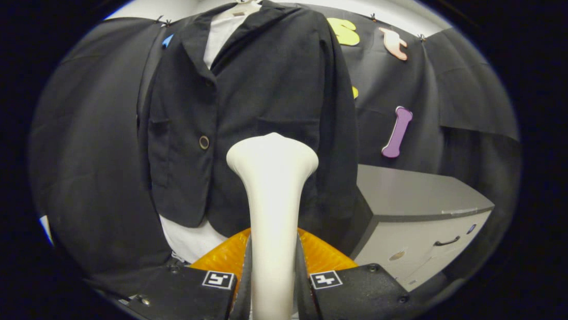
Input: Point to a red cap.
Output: The camera can't see the red cap from here.
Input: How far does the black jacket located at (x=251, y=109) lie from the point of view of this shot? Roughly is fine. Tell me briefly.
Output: Approximately 24 cm.
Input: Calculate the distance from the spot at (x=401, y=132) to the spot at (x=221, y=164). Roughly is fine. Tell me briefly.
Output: Just about 83 cm.
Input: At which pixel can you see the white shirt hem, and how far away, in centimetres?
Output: (x=189, y=241), 31 cm
